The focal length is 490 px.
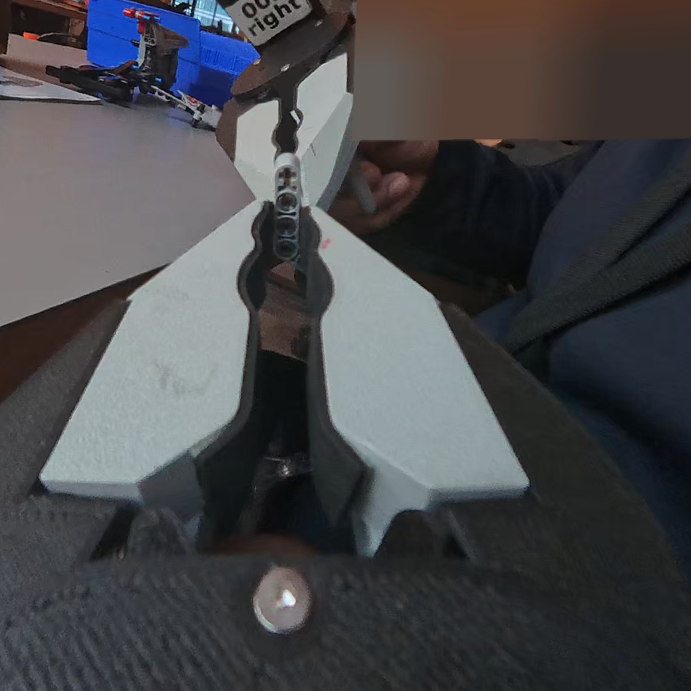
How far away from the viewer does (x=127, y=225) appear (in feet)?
0.638

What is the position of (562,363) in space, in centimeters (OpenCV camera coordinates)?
(7.6, 0.2, 19.4)

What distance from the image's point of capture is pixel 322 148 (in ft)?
0.569

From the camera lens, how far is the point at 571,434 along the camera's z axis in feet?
0.259

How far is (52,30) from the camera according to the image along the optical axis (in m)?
2.409

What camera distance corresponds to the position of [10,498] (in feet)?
0.205

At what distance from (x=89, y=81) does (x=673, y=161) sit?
46.9 centimetres

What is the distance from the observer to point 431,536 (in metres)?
0.066

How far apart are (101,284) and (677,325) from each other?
180 millimetres

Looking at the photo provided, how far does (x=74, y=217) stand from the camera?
18.2cm

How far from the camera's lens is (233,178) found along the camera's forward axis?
1.043ft

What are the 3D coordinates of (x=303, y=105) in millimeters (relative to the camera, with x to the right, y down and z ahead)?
(-19, -105, 197)

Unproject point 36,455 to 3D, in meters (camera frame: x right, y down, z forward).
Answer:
(-0.043, 0.014, 0.067)

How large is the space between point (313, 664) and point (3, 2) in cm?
63.7

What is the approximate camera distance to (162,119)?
43.4cm
